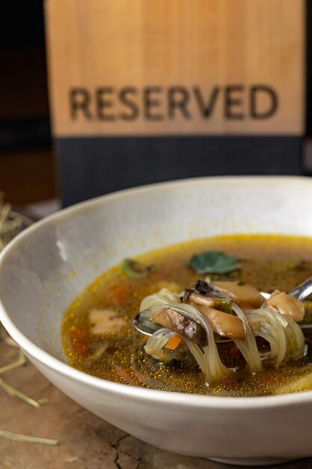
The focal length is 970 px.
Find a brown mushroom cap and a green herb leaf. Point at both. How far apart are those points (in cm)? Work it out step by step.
Brown mushroom cap: pixel (239, 293), depth ≈ 47.1 cm
Green herb leaf: pixel (213, 262), depth ≈ 54.8 cm
Gap across the image ≈ 1.5 cm
Depth gap = 54.8 - 47.1 = 7.7 cm
Distance = sqrt(gap across the image^2 + depth gap^2) = sqrt(1.5^2 + 7.7^2) = 7.8 cm
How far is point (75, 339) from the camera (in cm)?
46.9
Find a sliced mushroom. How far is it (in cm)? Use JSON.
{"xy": [218, 317], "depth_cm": 42.4}
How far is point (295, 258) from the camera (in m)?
0.55
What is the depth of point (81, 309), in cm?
50.1
